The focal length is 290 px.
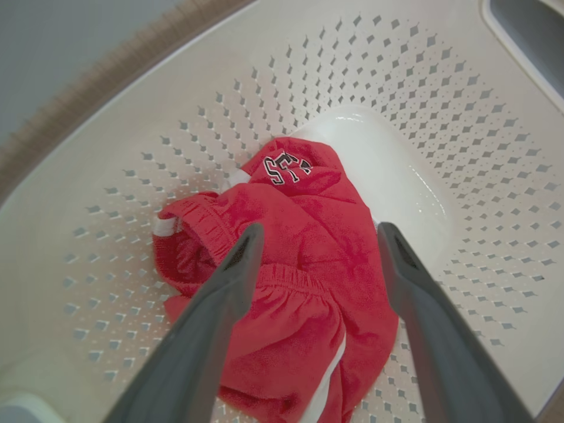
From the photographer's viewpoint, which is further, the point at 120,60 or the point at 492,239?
the point at 492,239

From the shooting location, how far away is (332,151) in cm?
22.5

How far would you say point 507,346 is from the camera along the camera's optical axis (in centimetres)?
14.6

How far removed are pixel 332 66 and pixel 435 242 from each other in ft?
0.538

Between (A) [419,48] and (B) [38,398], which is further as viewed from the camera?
(A) [419,48]

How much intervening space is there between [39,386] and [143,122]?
0.121 meters

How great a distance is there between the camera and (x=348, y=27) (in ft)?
0.553

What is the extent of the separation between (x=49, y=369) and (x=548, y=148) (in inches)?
11.02

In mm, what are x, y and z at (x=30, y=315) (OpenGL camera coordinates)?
(-110, -46, -131)

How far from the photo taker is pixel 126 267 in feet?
0.636

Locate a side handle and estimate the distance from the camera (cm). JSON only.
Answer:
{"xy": [563, 64], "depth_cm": 27.7}

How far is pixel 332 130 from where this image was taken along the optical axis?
24.5cm

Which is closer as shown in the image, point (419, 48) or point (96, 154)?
point (96, 154)

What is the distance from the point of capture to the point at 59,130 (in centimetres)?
10.9

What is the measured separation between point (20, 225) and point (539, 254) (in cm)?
26.9

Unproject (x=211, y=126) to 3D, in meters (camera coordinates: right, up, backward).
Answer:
(-0.040, 0.048, -0.172)

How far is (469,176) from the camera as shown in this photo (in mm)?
201

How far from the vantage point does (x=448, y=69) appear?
0.167 m
